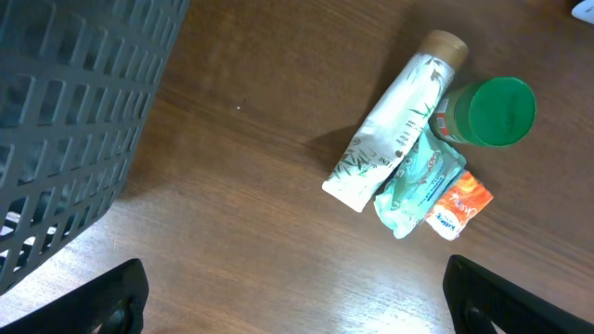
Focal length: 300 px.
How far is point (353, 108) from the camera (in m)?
0.36
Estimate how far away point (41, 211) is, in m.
0.20
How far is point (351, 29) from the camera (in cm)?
34.4
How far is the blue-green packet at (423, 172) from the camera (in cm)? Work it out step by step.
Physical size ≈ 12.0 cm
Edge pixels: (383, 223), (447, 144)
Size in pixels = √((447 − 383)² + (223 − 144)²) = 102 px
Distance = focal length × physical size / size in pixels = 300 × 12.0 / 102 = 35.3 cm
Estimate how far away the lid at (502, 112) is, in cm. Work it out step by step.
Physical size ≈ 6.3 cm
Edge pixels: (502, 77), (502, 145)
Size in pixels = 145 − 77 = 68 px
Distance = focal length × physical size / size in pixels = 300 × 6.3 / 68 = 27.8 cm
